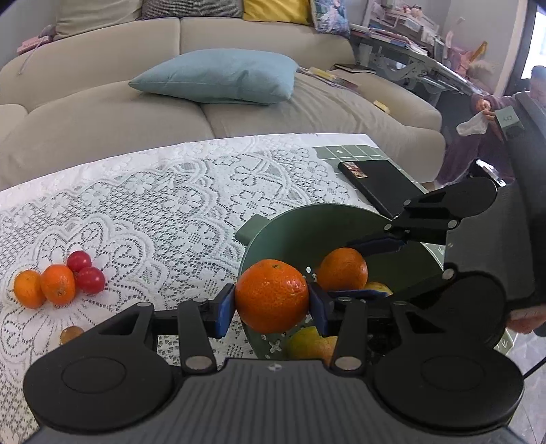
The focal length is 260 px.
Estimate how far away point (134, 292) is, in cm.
23.2
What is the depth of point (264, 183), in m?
0.394
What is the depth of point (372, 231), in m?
0.255
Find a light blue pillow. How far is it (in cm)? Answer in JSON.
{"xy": [205, 76], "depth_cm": 54.9}
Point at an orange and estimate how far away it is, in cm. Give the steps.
Position in the image: (272, 295)
Endpoints: (234, 296), (308, 296)
Apparent span = 308 - 234 = 74 px
Physical span ~ 3.9 cm
Distance = focal length * physical span / apparent span = 260 * 3.9 / 74 = 13.7 cm
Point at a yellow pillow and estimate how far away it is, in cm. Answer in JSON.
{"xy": [294, 11], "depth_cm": 95.1}
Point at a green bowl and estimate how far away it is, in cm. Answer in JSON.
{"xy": [302, 235], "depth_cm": 24.9}
